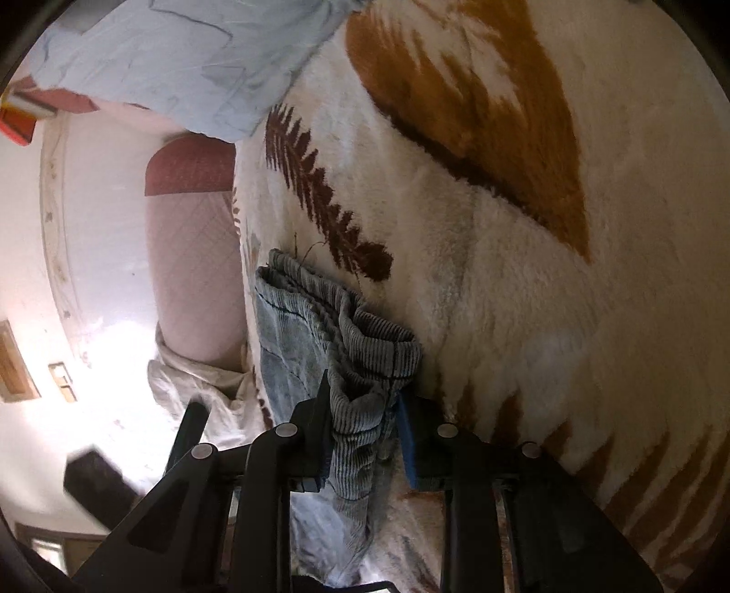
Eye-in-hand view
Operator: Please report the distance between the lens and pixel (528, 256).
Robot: 6.3 centimetres
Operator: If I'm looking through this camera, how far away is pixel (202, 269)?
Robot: 44.0 centimetres
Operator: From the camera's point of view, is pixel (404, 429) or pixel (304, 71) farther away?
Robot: pixel (304, 71)
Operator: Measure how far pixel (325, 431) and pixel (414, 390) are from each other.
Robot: 4.4 centimetres
